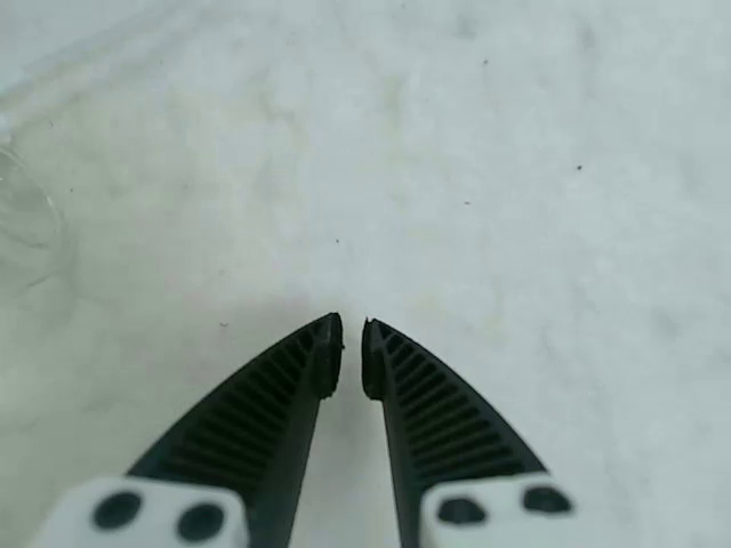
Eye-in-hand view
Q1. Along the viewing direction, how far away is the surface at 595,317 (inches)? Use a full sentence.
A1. In this image, the depth of the surface at 595,317 is roughly 6.4 inches.

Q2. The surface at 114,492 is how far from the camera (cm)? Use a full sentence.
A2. Seen from the camera, the surface at 114,492 lies at a depth of 7.3 centimetres.

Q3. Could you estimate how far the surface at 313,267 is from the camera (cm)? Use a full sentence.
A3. From the viewpoint of this photo, the surface at 313,267 is 16.5 centimetres away.

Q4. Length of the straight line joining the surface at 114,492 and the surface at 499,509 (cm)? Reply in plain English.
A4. Straight-line distance, the surface at 114,492 to the surface at 499,509: 5.5 centimetres.

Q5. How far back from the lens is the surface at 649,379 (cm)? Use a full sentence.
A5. In this image, the depth of the surface at 649,379 is roughly 16.0 centimetres.

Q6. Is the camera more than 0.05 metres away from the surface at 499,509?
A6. yep

